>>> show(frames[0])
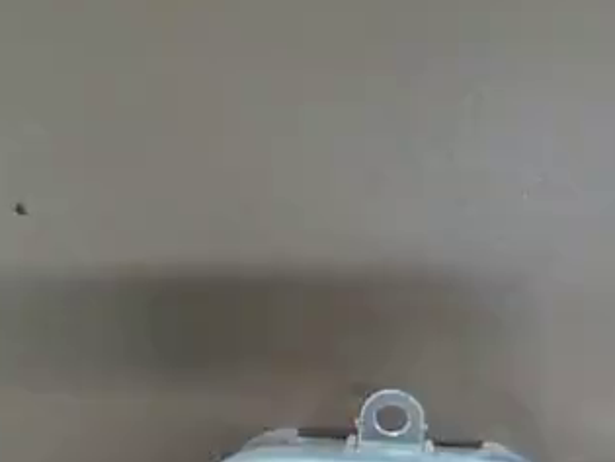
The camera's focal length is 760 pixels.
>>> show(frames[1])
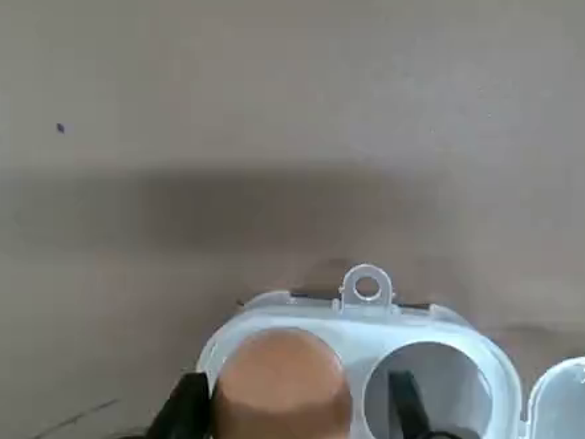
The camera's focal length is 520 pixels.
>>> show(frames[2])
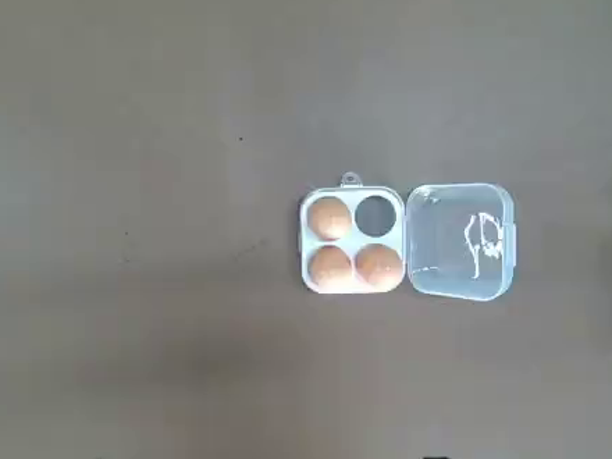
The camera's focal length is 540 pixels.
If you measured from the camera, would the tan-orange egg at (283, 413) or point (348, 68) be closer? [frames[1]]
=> the tan-orange egg at (283, 413)
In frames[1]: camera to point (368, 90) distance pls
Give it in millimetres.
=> 185mm
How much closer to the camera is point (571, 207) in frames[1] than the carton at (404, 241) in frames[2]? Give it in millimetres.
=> 351mm
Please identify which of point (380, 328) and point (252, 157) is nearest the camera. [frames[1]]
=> point (380, 328)
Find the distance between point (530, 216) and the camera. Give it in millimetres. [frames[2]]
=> 560mm
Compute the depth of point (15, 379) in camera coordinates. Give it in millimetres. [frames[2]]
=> 576mm
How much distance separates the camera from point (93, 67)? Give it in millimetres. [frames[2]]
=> 558mm
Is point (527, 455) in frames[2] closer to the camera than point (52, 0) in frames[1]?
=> no
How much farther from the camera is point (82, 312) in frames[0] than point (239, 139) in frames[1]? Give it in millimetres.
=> 29mm
